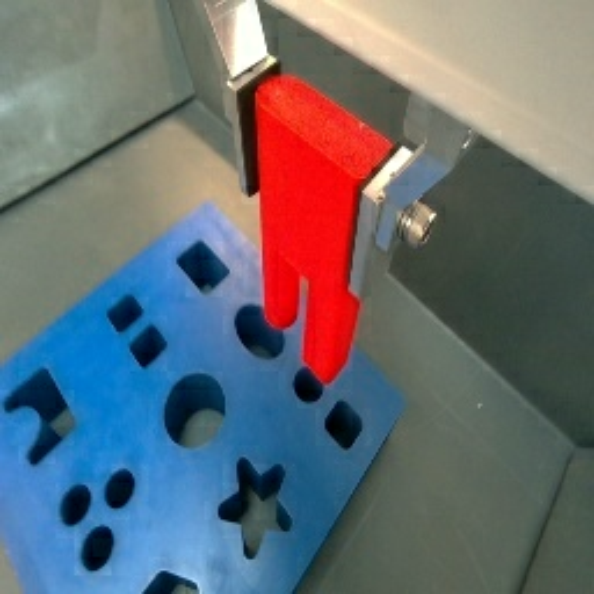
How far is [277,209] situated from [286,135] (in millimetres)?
26

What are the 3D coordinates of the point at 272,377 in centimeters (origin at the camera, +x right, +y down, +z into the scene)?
(-1.3, 4.5, 26.8)

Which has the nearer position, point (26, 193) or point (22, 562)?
point (22, 562)

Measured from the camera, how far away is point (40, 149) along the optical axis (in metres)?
0.416

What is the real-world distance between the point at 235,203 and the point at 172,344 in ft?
0.605

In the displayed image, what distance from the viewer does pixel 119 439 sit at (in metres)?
0.241

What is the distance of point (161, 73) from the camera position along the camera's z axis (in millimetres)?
489

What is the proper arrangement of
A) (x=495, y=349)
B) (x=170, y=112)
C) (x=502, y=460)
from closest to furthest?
(x=502, y=460) → (x=495, y=349) → (x=170, y=112)

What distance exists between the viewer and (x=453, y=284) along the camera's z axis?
33.5 centimetres

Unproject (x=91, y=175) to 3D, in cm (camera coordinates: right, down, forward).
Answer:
(-24.0, -11.0, 43.3)

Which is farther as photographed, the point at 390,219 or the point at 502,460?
the point at 502,460

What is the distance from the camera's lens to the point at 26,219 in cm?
39.5

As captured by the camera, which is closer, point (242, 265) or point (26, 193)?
point (242, 265)

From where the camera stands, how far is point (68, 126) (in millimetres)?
432

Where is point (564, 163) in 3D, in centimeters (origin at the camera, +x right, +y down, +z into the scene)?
(4.8, -1.7, 6.3)

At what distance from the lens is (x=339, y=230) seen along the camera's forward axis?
11.8 centimetres

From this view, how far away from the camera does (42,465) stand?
231mm

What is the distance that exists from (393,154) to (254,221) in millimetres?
315

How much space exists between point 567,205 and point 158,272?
1.026 feet

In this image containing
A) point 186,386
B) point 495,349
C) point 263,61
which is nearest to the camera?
point 263,61

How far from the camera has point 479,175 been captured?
11.18 inches

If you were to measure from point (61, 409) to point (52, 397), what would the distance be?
1.6cm

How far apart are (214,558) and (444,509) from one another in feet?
0.577
